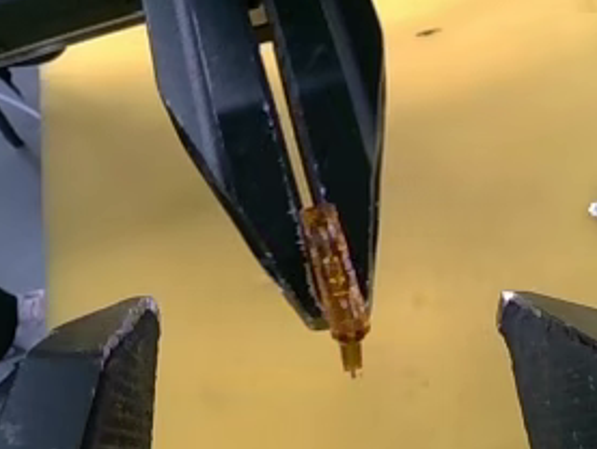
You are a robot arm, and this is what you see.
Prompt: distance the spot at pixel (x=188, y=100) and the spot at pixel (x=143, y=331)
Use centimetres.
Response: Around 4.2 cm

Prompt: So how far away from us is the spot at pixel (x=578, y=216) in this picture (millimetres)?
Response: Around 257 mm

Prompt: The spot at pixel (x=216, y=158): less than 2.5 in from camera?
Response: No

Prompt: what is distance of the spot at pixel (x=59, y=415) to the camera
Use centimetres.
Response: Around 6.8 cm

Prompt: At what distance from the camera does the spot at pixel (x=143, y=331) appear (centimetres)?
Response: Around 8.9 cm

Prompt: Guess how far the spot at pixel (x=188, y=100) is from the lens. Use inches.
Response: Around 4.7 in

